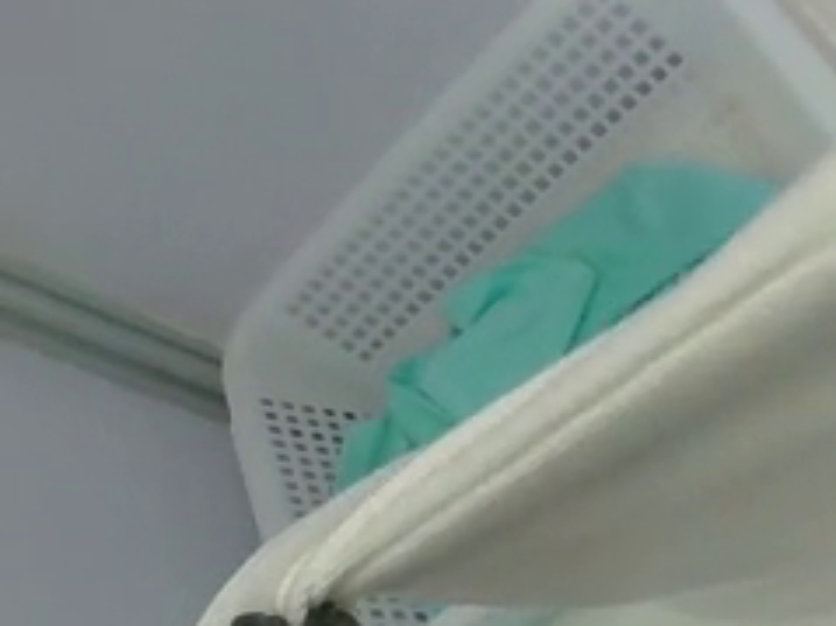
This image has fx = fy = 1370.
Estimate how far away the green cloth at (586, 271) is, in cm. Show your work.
True size ≈ 25.7 cm
Endpoints: (344, 443), (727, 172)
Apparent size = √((727 - 344)² + (443 - 172)²) = 469 px
Distance = focal length · true size / apparent size = 1370 · 25.7 / 469 = 75.1 cm
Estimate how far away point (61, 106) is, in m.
0.69
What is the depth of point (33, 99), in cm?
68.6
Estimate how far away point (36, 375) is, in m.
0.76
